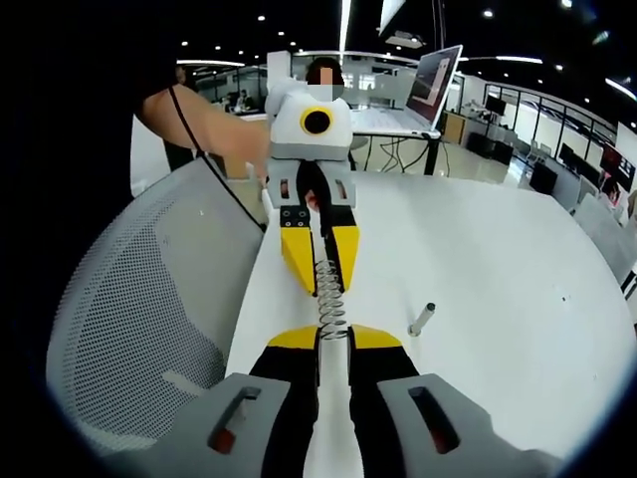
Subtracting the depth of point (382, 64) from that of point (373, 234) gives -10.1 ft.
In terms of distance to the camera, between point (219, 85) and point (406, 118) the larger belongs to point (219, 85).
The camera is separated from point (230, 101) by 11.4 ft.
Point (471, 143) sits 12.5 ft from the camera.
